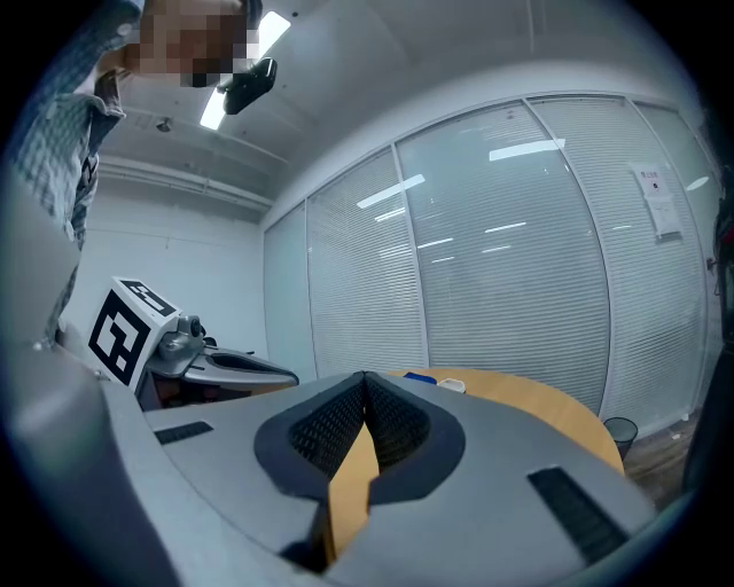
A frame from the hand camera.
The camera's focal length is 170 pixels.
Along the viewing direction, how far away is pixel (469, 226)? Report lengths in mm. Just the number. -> 853
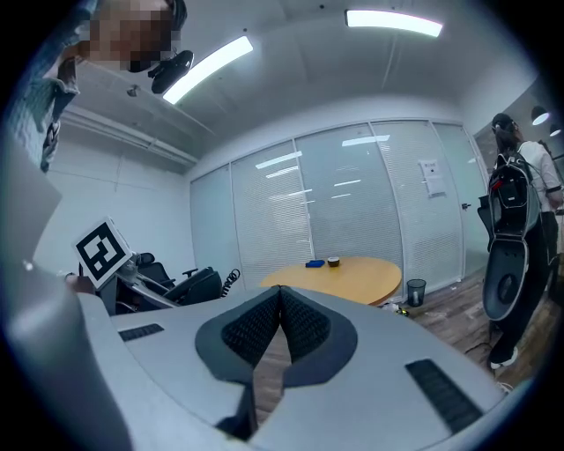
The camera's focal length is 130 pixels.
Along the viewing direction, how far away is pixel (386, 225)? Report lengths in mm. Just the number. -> 1291
